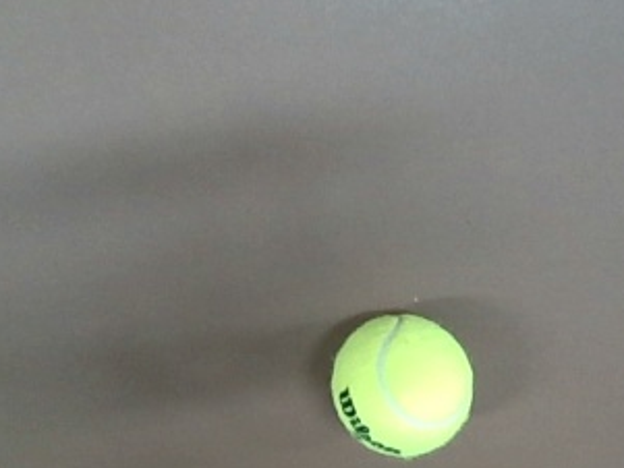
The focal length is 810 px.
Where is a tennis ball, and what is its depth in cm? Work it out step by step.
Pixel: (401, 384)
Opposite edges: (402, 315), (402, 456)
Size in the image = 456 − 315 = 141 px
True size ≈ 6.5 cm
Distance from the camera = focal length × true size / size in the image = 810 × 6.5 / 141 = 37.3 cm
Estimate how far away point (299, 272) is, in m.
0.405
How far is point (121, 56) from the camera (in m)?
0.373
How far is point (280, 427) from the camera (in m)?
0.429
